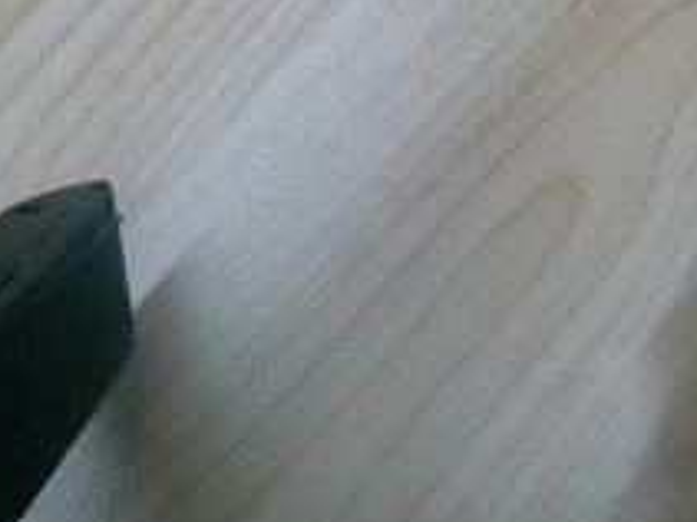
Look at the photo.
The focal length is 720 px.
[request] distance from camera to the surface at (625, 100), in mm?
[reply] That's 109 mm.
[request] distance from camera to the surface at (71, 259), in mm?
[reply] That's 78 mm.
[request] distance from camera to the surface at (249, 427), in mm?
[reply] That's 95 mm.
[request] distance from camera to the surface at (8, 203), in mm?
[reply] That's 109 mm.
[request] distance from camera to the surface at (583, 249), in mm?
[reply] That's 101 mm.
